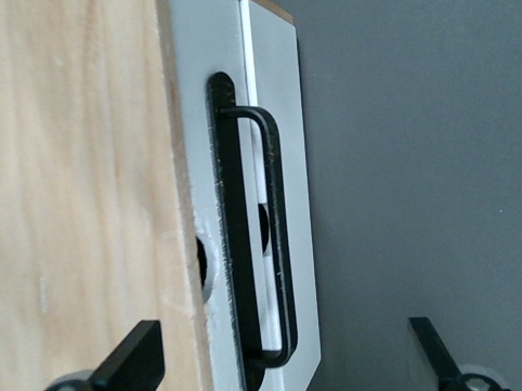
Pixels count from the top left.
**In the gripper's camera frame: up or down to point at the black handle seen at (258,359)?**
down

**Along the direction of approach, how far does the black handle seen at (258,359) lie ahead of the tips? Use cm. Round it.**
10

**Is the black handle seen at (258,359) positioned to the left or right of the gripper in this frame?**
left

